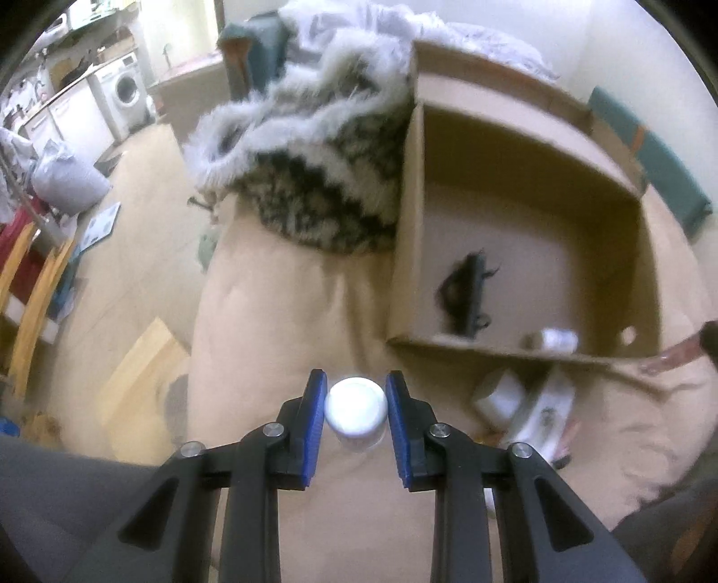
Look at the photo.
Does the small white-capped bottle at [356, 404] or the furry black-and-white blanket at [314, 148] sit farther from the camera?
The furry black-and-white blanket.

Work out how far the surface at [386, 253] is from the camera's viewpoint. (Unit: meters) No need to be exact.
Approx. 0.27 m.

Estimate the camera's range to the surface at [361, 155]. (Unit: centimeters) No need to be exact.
Approx. 23 cm.

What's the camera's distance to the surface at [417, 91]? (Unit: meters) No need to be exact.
Approx. 0.17 m.

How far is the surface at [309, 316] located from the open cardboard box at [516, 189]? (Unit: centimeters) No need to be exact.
Approx. 25 cm.

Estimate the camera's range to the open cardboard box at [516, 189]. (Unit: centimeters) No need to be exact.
Approx. 24 cm.

